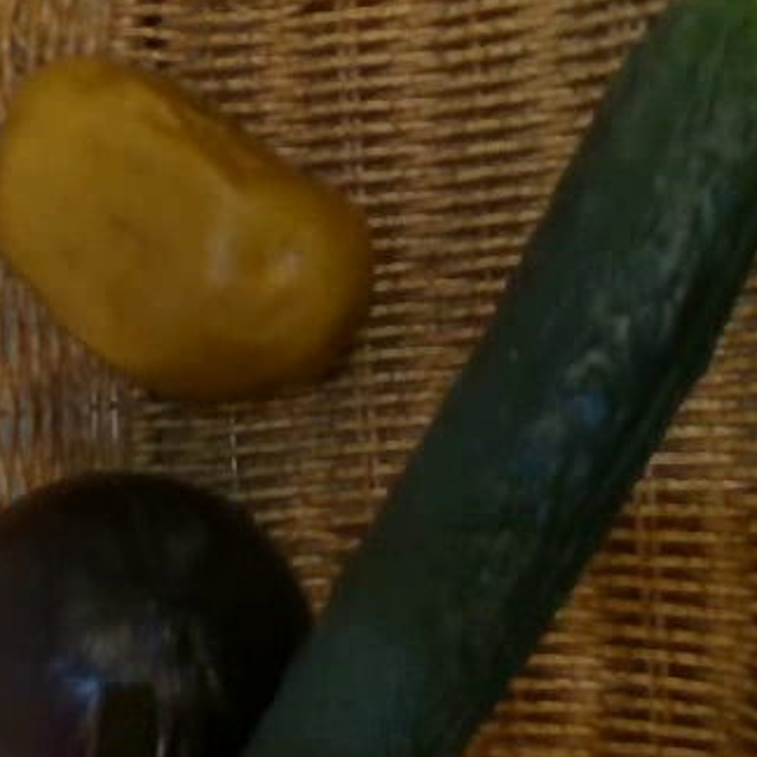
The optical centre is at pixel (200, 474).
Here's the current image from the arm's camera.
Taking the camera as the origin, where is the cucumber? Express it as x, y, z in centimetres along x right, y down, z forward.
6.2, -0.4, 25.0
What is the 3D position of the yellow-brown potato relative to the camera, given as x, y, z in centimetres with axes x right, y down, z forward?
-0.4, -4.6, 29.3
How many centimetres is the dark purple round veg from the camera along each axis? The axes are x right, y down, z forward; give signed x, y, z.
-1.6, 3.2, 27.1
